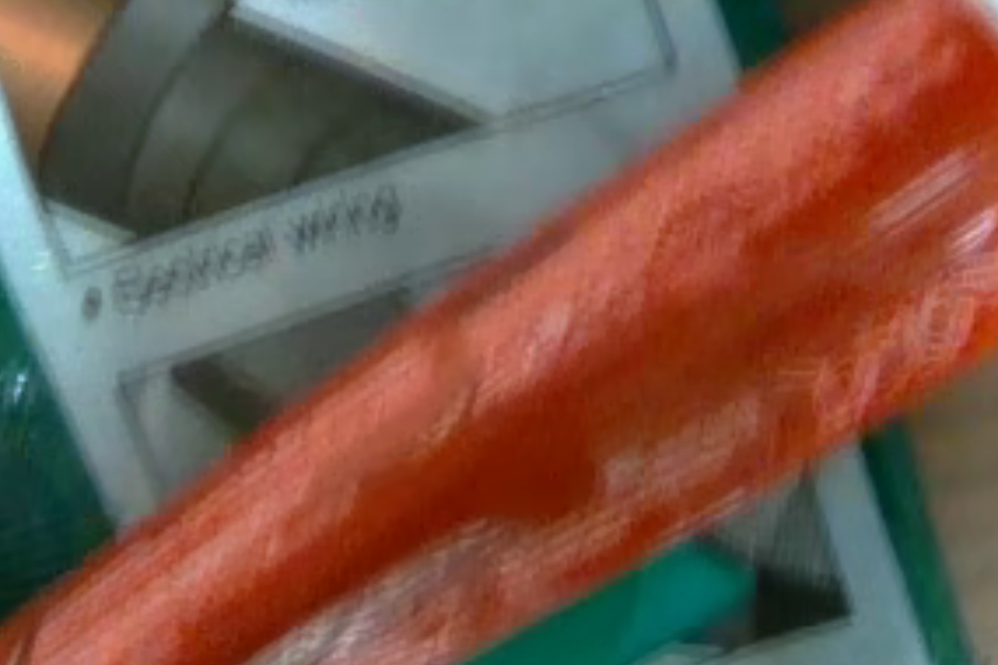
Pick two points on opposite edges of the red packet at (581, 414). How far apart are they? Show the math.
True span ≈ 2.3 cm
Opposite edges: (491, 265), (660, 543)
Apparent span = √((660 − 491)² + (543 − 265)²) = 325 px
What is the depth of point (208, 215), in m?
0.087
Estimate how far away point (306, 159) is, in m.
0.086
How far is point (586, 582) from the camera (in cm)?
8.5
